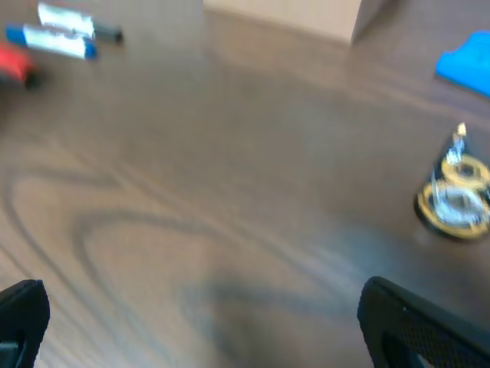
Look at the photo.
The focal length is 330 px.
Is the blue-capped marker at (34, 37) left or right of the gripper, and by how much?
Left 0.202m
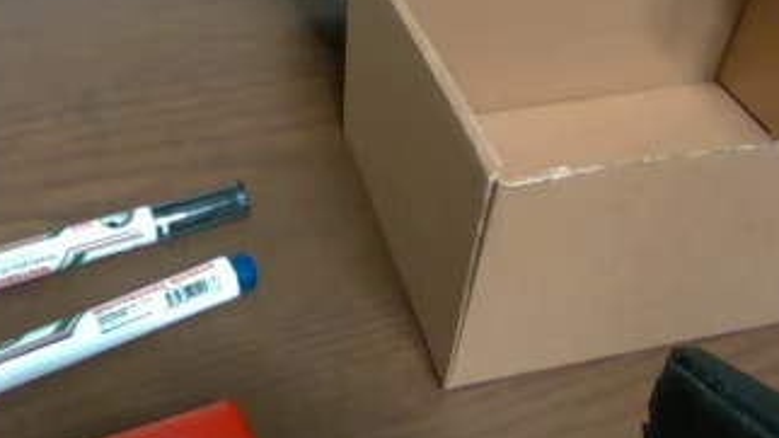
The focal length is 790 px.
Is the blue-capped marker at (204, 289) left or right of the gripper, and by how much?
Left 0.027m
